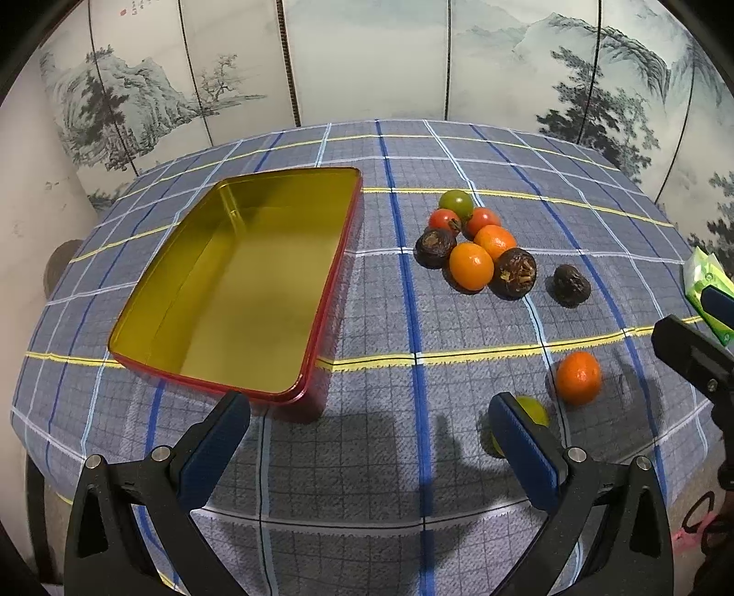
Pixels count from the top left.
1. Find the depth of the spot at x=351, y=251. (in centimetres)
22.1 cm.
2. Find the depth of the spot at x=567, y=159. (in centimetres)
42.4 cm.
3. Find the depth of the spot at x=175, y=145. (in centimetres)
89.3 cm.
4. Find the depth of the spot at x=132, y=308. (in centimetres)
17.2 cm.
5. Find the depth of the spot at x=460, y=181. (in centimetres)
32.8 cm.
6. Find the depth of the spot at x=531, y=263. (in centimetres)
19.6 cm.
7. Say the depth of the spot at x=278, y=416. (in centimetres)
15.5 cm.
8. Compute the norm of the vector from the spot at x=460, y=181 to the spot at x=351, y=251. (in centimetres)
21.1 cm.
